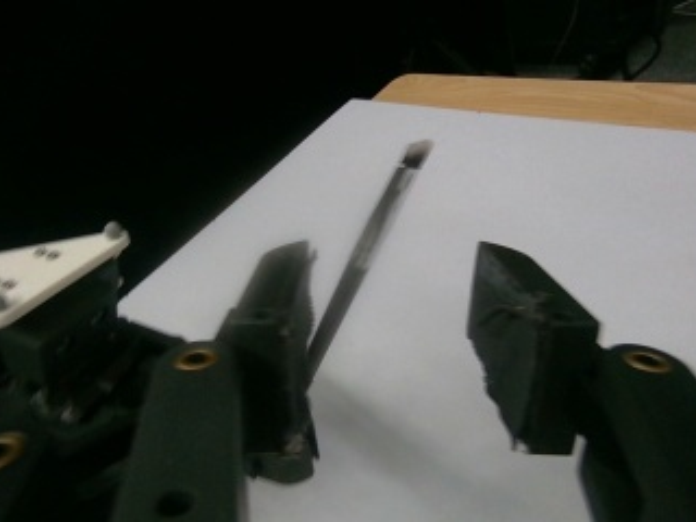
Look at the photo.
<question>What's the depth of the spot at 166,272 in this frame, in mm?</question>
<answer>I'd say 511 mm.</answer>
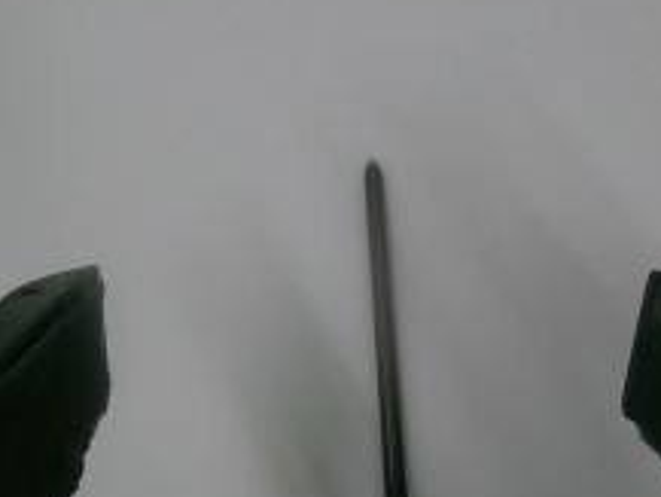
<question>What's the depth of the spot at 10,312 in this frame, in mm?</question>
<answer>I'd say 78 mm.</answer>
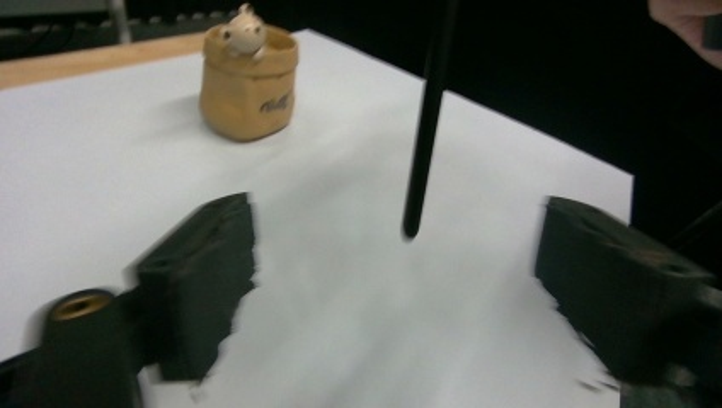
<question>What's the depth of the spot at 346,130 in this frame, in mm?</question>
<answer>I'd say 381 mm.</answer>
